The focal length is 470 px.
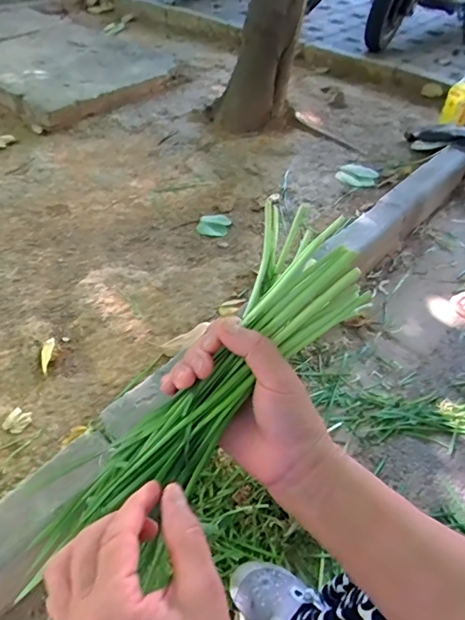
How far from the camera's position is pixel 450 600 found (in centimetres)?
28.8

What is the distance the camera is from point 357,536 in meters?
0.306

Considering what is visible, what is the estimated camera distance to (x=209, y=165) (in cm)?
171.6

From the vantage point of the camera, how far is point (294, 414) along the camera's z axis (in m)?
0.303

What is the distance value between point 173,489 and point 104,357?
81.2 centimetres

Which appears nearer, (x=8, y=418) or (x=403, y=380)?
(x=8, y=418)

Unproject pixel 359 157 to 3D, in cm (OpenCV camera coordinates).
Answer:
(46.3, -55.4, 170.7)

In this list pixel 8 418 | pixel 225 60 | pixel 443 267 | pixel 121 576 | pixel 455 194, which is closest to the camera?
pixel 121 576

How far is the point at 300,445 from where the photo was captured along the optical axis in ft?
1.005

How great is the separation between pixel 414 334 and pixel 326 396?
31.5 centimetres

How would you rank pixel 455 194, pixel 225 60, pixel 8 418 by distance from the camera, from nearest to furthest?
1. pixel 8 418
2. pixel 455 194
3. pixel 225 60

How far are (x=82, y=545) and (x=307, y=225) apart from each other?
1380 millimetres

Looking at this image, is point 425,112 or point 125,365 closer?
point 125,365

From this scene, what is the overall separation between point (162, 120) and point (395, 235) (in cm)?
124.0

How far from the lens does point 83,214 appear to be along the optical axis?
4.882 feet

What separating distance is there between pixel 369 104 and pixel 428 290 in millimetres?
1187

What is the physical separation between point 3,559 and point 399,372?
0.852m

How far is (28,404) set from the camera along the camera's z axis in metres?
0.945

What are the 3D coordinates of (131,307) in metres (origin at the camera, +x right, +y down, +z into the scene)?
(-0.249, -0.006, 1.153)

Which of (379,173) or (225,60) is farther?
(225,60)

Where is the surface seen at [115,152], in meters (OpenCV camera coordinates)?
(-0.457, -0.615, 1.827)

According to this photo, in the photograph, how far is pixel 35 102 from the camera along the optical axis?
1.946m

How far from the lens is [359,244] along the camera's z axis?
1.386 m
